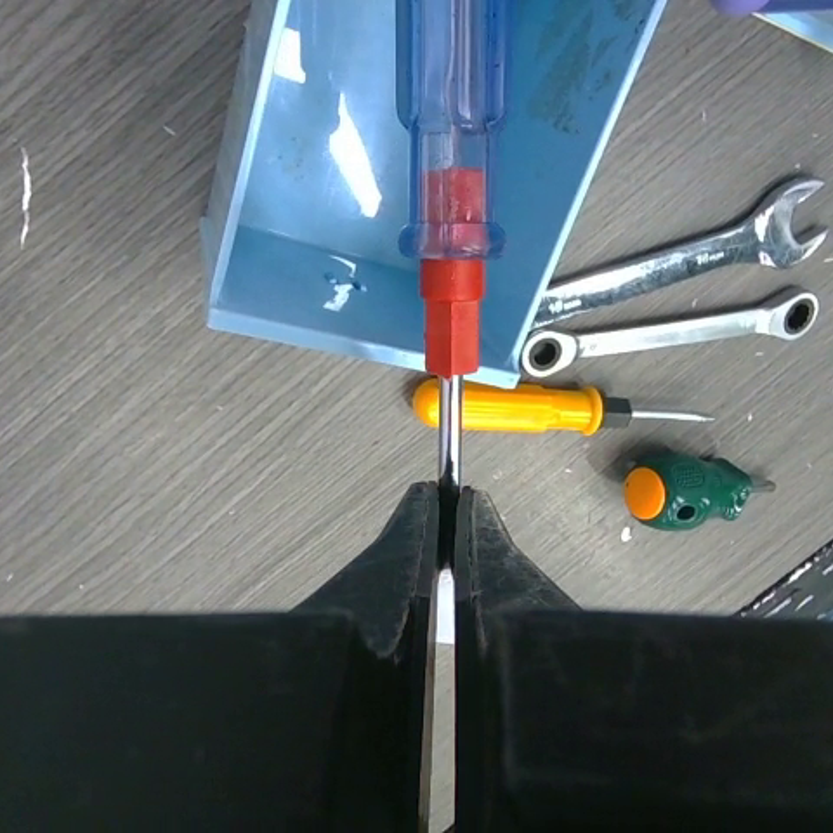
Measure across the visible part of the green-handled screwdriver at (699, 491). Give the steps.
Actual span ≈ 2.8 cm
Endpoints: (699, 459), (699, 524)
Apparent span = 524 - 459 = 65 px
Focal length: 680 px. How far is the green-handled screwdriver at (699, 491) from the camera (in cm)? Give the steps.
Distance from the camera = focal length · actual span / apparent span = 680 · 2.8 / 65 = 29.3 cm
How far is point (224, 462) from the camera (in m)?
0.236
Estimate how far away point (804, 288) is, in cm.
28.5
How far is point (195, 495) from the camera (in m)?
0.238
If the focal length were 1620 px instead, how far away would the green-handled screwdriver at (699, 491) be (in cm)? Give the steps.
Distance from the camera = focal length · actual span / apparent span = 1620 · 2.8 / 65 = 69.8 cm
